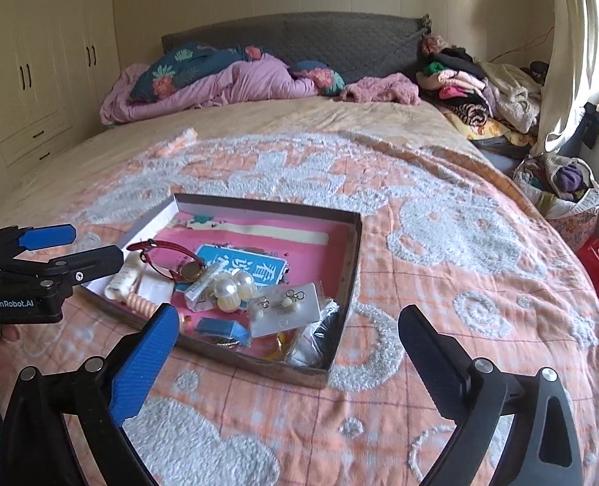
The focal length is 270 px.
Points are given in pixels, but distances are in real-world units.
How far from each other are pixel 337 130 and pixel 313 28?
142.6 centimetres

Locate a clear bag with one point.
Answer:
(286, 311)

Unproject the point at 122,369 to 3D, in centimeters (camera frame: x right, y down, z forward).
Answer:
(-5.4, 4.0, 6.4)

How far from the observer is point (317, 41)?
1538 mm

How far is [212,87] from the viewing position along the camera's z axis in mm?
1265

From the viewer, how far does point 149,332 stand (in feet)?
0.28

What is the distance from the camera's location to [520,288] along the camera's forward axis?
26.5 centimetres

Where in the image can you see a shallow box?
(353, 251)

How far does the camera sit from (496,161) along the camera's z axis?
1187mm

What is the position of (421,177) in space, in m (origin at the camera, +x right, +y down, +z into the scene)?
(0.260, -0.137, 0.527)

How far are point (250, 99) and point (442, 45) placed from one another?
1.36 metres

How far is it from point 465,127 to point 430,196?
3.615ft

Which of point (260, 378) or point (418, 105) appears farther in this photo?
point (418, 105)

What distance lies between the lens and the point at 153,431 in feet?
0.55

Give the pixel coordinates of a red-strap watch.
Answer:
(169, 253)

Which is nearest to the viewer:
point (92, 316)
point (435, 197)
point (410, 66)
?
point (92, 316)

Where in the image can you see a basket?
(566,188)

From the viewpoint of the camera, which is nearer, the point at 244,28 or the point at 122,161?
the point at 122,161

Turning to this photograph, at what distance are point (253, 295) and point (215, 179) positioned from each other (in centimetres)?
33.3

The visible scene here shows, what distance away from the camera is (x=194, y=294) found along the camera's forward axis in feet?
0.85

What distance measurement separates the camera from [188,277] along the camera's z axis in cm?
30.4
